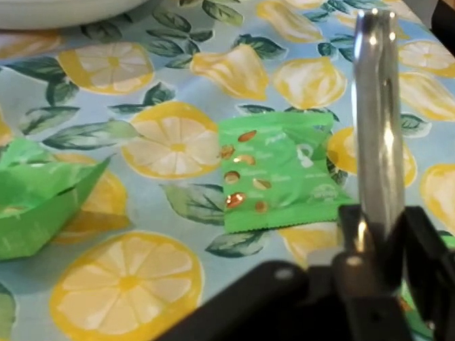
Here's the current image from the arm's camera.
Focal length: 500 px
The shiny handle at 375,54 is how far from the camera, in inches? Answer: 6.3in
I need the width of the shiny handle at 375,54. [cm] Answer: 1.5cm
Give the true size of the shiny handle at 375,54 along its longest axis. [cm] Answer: 7.6cm
